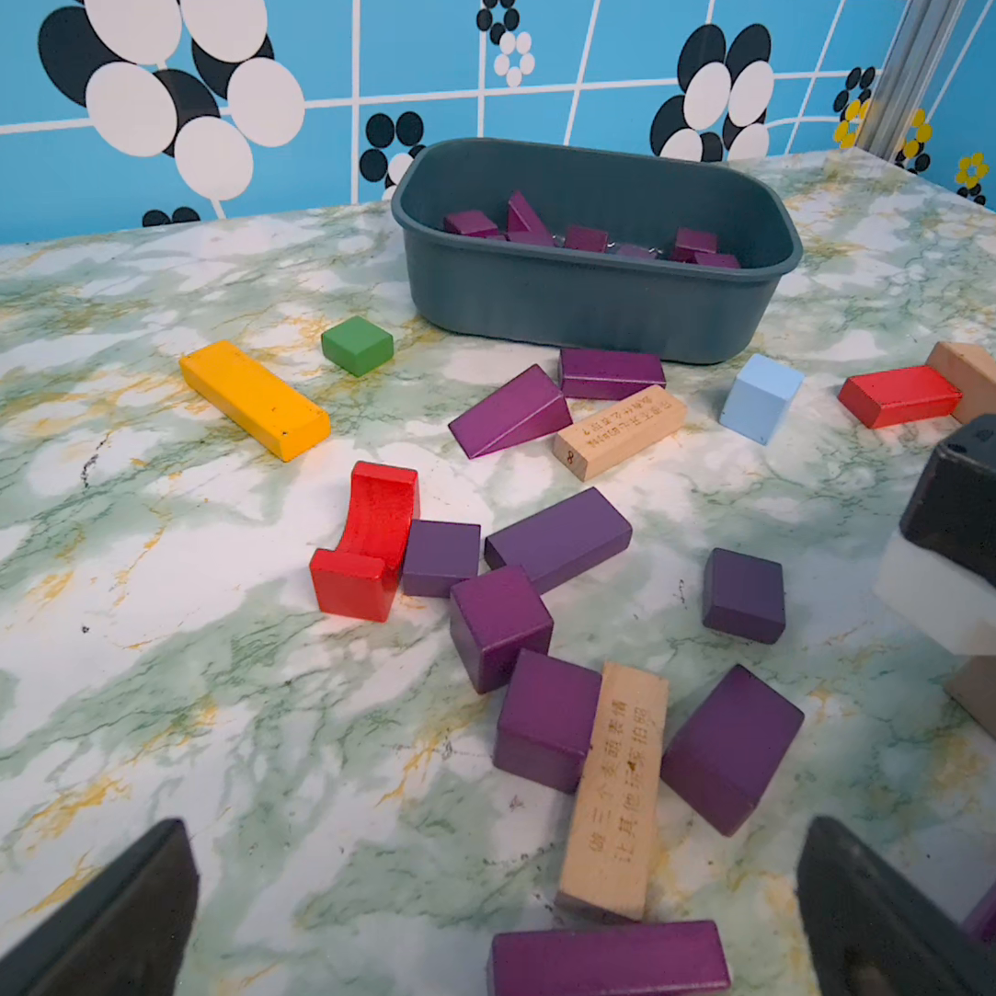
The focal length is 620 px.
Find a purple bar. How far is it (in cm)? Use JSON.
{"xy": [629, 968], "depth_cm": 15.7}
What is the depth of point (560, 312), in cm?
36.5
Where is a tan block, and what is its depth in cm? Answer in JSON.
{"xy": [611, 850], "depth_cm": 18.8}
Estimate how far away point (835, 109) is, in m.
0.705
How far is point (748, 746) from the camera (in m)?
0.210
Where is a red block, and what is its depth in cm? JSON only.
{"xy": [910, 394], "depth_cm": 35.9}
